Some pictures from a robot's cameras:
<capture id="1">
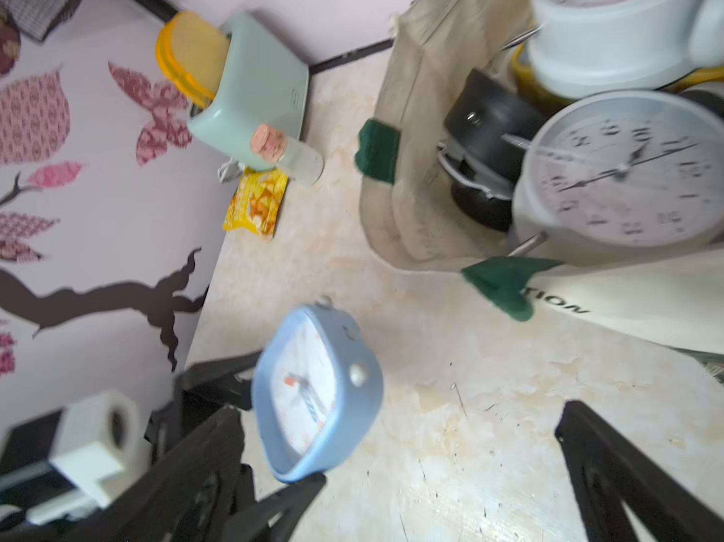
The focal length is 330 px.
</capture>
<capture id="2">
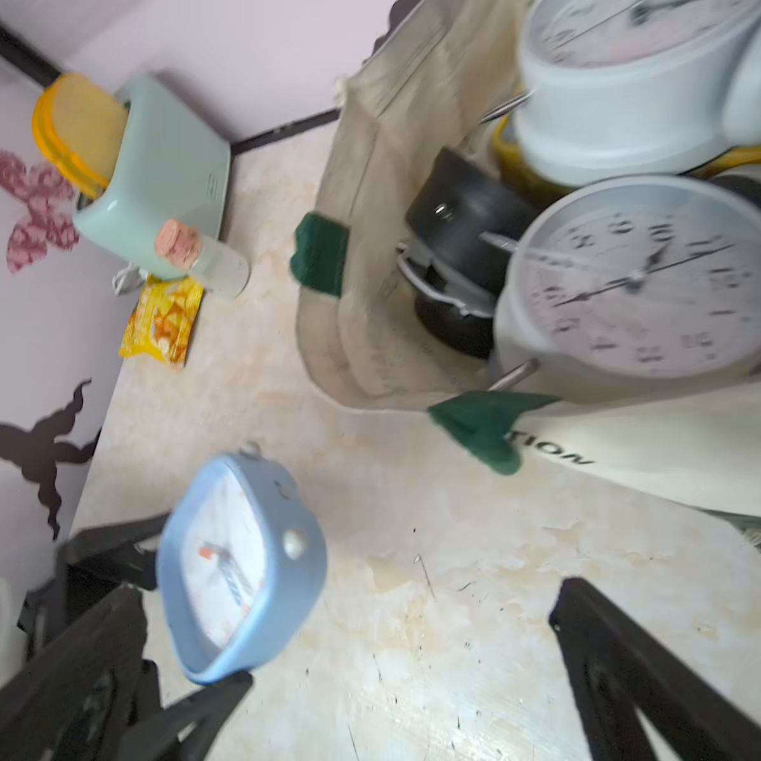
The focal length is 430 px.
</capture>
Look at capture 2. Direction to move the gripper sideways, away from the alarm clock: left.
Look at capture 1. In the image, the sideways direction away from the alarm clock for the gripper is left.
